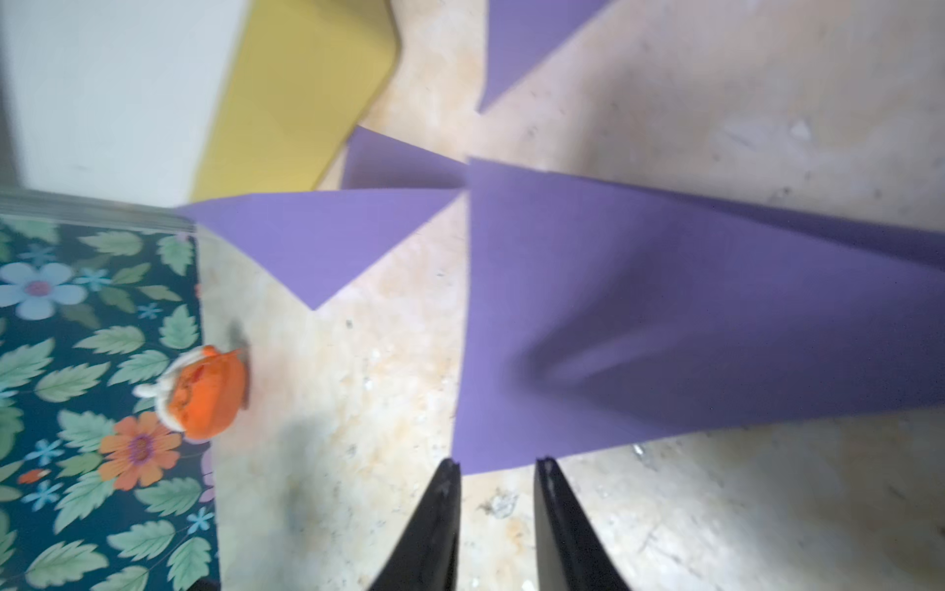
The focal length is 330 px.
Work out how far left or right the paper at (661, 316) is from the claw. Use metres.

0.057 m right

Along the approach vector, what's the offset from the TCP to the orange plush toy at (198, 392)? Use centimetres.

Around 20.7 cm

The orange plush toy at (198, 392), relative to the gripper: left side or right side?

Left

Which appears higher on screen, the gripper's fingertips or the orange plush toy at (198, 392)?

The orange plush toy at (198, 392)

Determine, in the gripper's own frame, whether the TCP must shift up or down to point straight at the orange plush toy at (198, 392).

Down

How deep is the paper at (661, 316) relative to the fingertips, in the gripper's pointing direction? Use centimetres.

Around 3.3 cm

